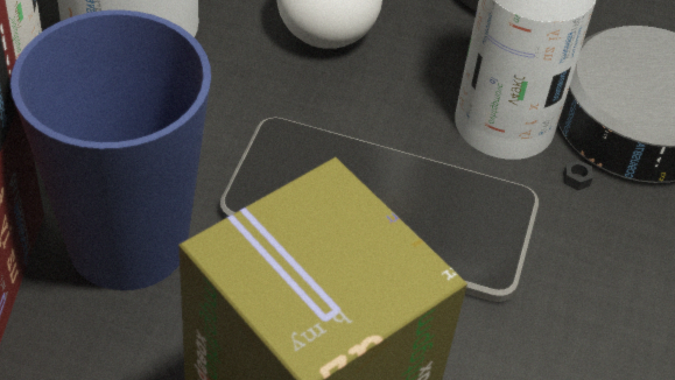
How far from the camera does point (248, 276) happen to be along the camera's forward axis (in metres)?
0.383

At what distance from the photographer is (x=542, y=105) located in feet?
1.848

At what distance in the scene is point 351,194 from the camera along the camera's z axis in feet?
1.343

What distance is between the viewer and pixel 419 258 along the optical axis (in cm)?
39.3

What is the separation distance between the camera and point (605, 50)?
23.47 inches

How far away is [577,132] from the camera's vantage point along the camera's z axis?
585mm

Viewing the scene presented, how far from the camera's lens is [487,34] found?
0.543 meters

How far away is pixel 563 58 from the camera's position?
543 millimetres

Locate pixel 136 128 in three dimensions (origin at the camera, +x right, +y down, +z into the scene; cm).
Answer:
(-9.1, -2.8, 52.3)

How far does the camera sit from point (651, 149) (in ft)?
1.851
